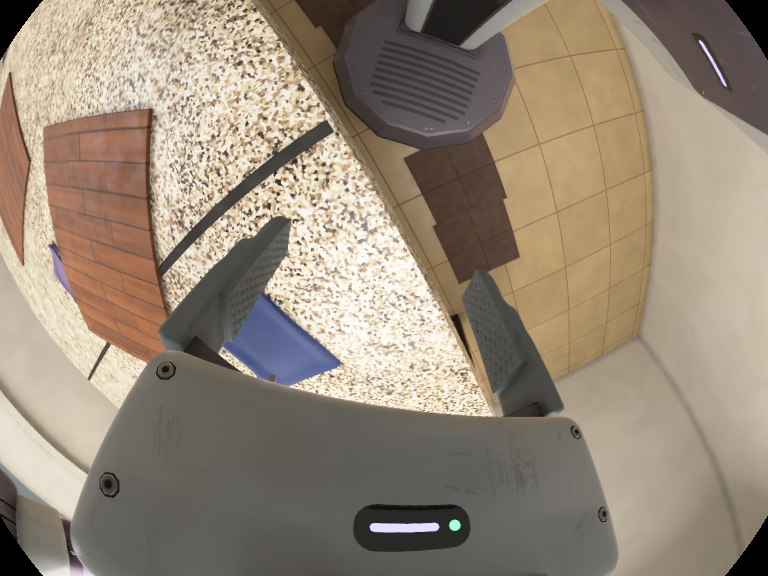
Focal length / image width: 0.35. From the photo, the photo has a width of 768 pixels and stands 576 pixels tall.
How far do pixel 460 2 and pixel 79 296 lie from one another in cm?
103.3

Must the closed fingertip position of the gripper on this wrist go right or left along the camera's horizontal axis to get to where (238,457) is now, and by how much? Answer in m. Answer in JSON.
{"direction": "left", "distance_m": 0.021}

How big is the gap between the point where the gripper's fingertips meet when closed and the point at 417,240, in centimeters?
98.6

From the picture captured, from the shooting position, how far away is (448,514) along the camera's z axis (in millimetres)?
31

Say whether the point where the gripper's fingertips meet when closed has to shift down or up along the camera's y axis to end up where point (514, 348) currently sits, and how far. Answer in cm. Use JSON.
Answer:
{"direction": "down", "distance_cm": 3.9}

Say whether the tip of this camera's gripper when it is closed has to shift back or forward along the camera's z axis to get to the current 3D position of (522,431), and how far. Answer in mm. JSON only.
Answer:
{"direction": "back", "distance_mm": 97}

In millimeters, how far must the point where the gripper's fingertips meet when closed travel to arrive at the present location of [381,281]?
196

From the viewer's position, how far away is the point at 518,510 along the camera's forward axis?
0.108 ft

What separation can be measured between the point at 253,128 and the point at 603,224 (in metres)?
1.473

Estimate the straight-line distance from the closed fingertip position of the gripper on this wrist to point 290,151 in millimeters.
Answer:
192

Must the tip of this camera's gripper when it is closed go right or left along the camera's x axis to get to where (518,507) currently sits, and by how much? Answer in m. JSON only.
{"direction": "right", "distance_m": 0.025}

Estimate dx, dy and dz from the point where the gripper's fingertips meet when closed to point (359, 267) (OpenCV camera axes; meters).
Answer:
(-0.030, -0.010, 0.185)

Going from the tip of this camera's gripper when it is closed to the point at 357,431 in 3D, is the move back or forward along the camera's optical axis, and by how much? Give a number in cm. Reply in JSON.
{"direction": "back", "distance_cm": 10.4}

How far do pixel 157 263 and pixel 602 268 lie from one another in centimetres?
178.2

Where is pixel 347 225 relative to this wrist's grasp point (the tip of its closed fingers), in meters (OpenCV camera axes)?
(-0.041, -0.056, 0.154)

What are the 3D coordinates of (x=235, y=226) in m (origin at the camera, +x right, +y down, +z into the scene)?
(-0.187, -0.077, 0.297)

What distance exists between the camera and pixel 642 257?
1.093 m

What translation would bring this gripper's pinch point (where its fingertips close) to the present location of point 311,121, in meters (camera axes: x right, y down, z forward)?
(-0.074, -0.156, 0.087)

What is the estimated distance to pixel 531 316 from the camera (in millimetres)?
1335

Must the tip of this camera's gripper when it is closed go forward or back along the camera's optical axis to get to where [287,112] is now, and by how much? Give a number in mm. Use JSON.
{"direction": "forward", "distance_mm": 80}
